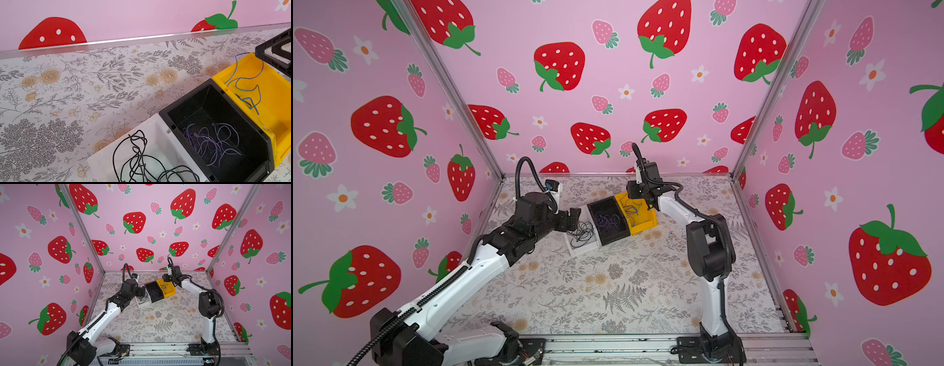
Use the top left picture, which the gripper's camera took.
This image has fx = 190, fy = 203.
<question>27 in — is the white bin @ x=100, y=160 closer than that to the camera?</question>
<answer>Yep</answer>
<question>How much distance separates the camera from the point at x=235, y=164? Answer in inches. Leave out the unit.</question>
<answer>12.9</answer>
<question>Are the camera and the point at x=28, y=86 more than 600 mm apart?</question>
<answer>Nope</answer>
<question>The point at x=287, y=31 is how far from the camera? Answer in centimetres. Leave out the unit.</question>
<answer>23.2</answer>
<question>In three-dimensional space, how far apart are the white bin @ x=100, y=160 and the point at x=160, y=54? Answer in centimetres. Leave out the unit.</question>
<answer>29.5</answer>
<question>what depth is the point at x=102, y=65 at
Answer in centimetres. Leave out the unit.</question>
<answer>47.7</answer>
